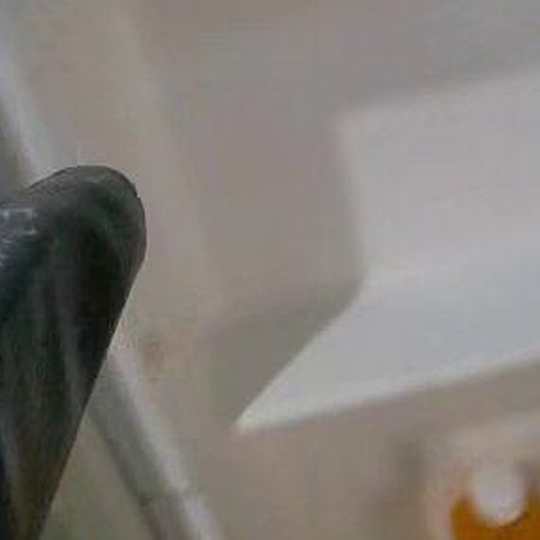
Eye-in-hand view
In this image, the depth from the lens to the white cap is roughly 45.9 centimeters.
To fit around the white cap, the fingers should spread 3.5 centimeters.
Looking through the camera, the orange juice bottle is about 44.1 centimeters away.
